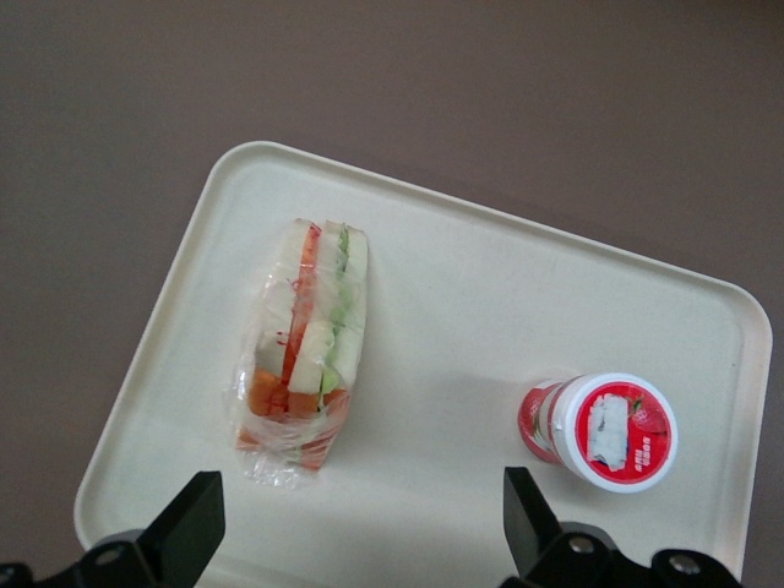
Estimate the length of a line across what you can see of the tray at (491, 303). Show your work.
Real size ≈ 37.5 cm
Edges: (144, 335), (748, 519)
Apparent size = √((748 - 144)² + (519 - 335)²) = 631 px
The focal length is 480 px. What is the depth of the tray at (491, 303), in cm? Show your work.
Distance = focal length · real size / apparent size = 480 · 37.5 / 631 = 28.5 cm
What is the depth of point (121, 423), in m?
0.27
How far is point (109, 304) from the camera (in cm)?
29.4
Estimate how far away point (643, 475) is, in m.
0.21
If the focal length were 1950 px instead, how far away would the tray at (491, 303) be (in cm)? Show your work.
Distance = focal length · real size / apparent size = 1950 · 37.5 / 631 = 115.9 cm
